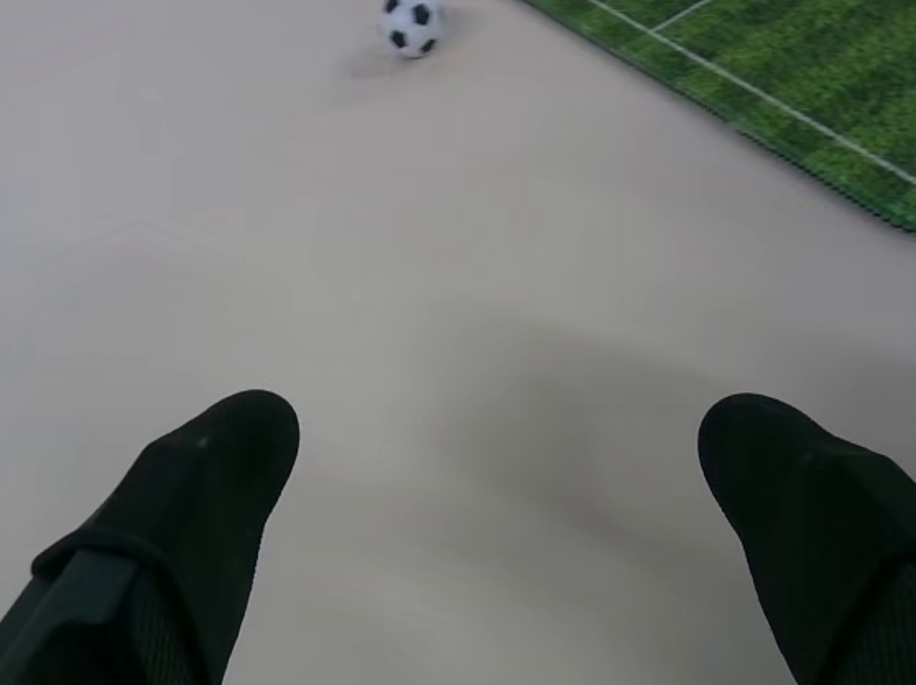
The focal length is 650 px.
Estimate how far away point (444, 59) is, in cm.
23.9
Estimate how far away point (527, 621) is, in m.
0.105
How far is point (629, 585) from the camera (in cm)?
10.3
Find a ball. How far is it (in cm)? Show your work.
Location: (408, 25)
Opposite edges: (379, 27), (443, 27)
Apparent size = 443 − 379 = 64 px
True size ≈ 2.5 cm
Depth = focal length × true size / apparent size = 650 × 2.5 / 64 = 25.4 cm
